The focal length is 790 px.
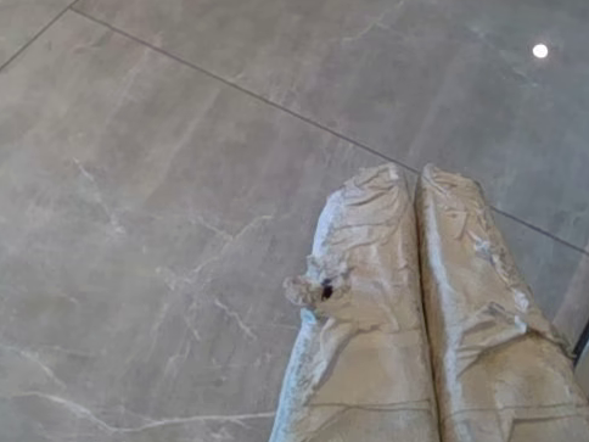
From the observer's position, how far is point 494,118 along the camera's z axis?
0.966m

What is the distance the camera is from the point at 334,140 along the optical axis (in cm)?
96.6

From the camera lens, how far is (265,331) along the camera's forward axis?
83.4 cm

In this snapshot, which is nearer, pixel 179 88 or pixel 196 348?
pixel 196 348

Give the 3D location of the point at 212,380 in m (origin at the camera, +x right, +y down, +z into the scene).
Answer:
(-0.086, 0.164, 0.810)

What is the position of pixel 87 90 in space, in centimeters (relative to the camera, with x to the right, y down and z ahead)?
(-27.0, -16.8, 103.7)

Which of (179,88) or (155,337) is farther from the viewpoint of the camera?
(179,88)

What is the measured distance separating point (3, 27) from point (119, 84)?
8.34 inches

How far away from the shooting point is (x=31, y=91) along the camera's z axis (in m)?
1.044

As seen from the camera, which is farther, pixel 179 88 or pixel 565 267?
pixel 179 88

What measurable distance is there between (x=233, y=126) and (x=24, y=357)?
14.39 inches

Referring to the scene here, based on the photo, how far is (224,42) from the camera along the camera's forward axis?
1.067m

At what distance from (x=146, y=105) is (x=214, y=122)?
0.095m

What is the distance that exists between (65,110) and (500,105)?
0.553 meters

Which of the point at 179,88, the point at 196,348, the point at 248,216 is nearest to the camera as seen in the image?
the point at 196,348

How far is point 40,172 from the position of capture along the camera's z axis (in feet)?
3.184

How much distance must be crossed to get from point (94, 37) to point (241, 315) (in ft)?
1.568

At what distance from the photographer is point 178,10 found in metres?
1.108

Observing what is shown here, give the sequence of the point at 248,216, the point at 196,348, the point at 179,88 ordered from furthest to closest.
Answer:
the point at 179,88, the point at 248,216, the point at 196,348

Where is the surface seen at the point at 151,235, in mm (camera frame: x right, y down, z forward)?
(-165, 17, 910)

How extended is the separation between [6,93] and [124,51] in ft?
0.527

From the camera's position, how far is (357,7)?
1.088 meters

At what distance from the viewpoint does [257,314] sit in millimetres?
846
